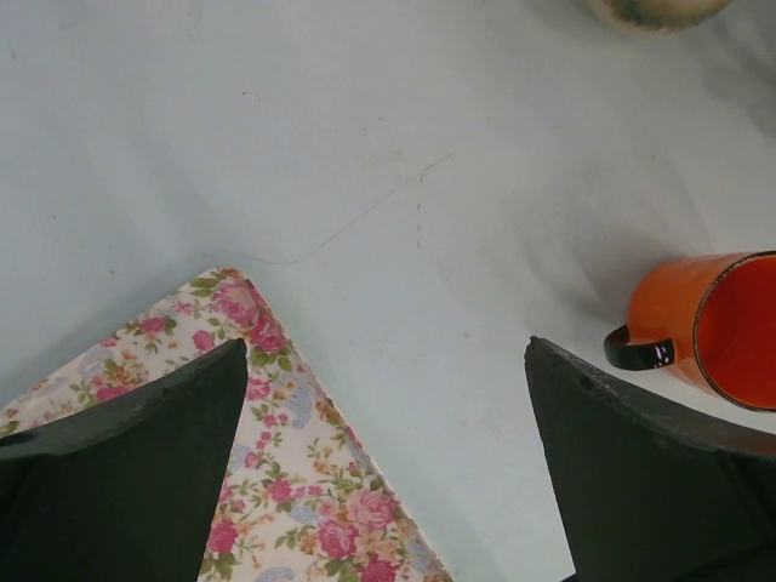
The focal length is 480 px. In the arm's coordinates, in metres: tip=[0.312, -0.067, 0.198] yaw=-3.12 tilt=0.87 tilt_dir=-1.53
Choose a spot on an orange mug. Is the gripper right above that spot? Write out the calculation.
Orange mug: at (728, 327)
Spot straight below the gripper: (396, 316)
Error right in the picture ≈ 0.232 m
Error up in the picture ≈ -0.008 m
Picture right, in the arm's axes = (cos(yaw), sin(yaw)) = (cos(-3.12), sin(-3.12)) = (-1.000, -0.022)
Picture up, in the arm's axes = (-sin(yaw), cos(yaw)) = (0.022, -1.000)
Move = error right × picture right + error up × picture up = 0.232 × (-1.000, -0.022) + (-0.008) × (0.022, -1.000) = (-0.232, 0.003) m
Target = tip + move = (0.312, -0.067) + (-0.232, 0.003) = (0.080, -0.064) m
Distance to move = √((-0.232)² + 0.003²) = 0.232 m
Lined up (within 0.02 m)? 0.232 ≥ 0.02, so no
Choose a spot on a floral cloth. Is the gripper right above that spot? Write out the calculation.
Floral cloth: at (279, 485)
Spot straight below the gripper: (396, 316)
Error right in the picture ≈ -0.085 m
Error up in the picture ≈ -0.121 m
Picture right, in the arm's axes = (cos(yaw), sin(yaw)) = (cos(-3.12), sin(-3.12)) = (-1.000, -0.022)
Picture up, in the arm's axes = (-sin(yaw), cos(yaw)) = (0.022, -1.000)
Move = error right × picture right + error up × picture up = -0.085 × (-1.000, -0.022) + (-0.121) × (0.022, -1.000) = (0.082, 0.123) m
Target = tip + move = (0.312, -0.067) + (0.082, 0.123) = (0.394, 0.056) m
Distance to move = √(0.082² + 0.123²) = 0.148 m
Lined up (within 0.02 m)? 0.148 ≥ 0.02, so no
